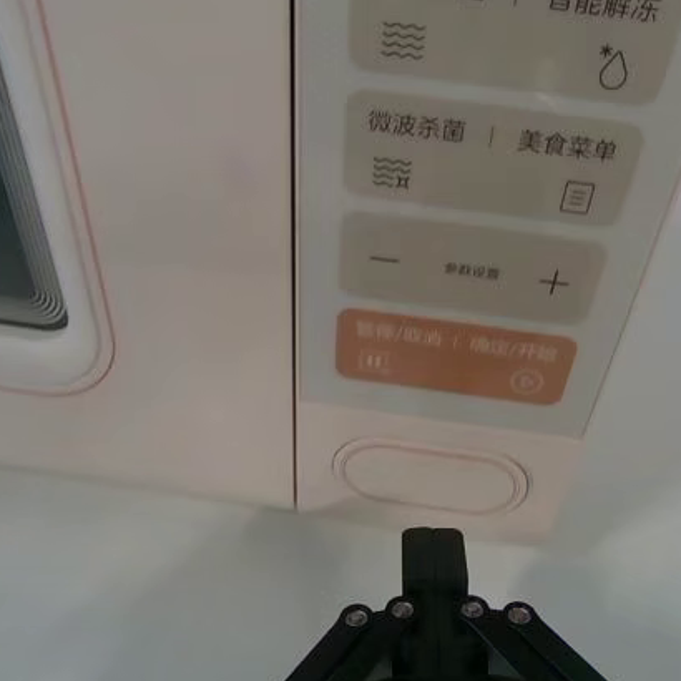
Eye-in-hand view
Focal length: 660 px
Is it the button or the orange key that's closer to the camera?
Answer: orange key
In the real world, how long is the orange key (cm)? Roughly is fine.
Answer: 6
